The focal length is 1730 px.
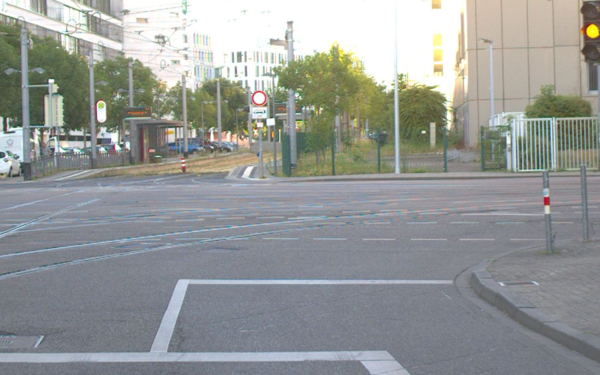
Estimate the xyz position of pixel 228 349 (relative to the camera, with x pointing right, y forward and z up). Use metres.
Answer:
(-0.54, 12.97, -1.20)

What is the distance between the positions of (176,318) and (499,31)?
6593cm

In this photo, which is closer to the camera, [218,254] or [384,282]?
[384,282]

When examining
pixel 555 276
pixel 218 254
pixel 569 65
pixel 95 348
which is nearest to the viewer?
pixel 95 348

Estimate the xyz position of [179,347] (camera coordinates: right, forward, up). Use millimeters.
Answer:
(-896, 12950, -1190)

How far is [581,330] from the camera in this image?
1366cm

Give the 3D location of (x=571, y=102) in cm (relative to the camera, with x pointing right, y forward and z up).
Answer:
(1053, 6720, 325)

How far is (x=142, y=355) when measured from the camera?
12.6 meters

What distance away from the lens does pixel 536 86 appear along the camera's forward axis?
3134 inches

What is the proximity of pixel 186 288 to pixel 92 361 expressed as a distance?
5.59 m

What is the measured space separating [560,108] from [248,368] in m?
56.4

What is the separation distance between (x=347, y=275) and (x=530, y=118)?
46276 millimetres

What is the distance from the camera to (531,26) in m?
79.6

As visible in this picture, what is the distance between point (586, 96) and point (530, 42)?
12724 millimetres

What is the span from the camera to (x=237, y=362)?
12.1 m

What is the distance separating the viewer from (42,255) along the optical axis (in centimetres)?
2308

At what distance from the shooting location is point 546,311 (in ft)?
48.6

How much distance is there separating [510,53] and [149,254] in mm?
58610

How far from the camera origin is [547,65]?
261ft

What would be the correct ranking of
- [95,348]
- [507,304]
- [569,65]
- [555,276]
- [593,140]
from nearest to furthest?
[95,348] → [507,304] → [555,276] → [593,140] → [569,65]

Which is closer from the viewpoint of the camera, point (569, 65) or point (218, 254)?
point (218, 254)

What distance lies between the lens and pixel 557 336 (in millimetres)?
13586

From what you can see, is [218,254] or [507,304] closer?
[507,304]
